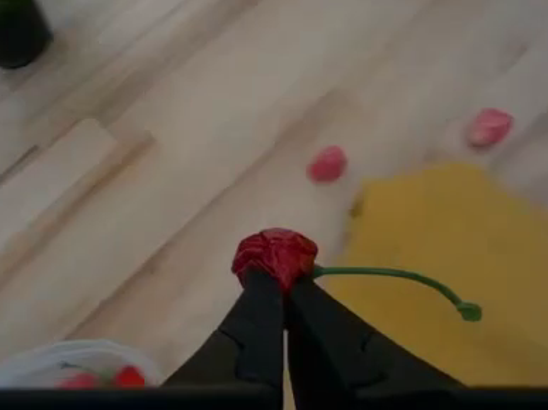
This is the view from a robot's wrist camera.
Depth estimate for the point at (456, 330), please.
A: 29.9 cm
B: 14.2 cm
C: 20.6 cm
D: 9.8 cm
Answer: A
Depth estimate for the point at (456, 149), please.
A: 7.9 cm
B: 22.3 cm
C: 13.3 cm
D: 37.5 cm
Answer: D
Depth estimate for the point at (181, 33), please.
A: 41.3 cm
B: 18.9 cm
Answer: A
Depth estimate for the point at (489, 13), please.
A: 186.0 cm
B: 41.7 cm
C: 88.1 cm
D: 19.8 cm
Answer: B
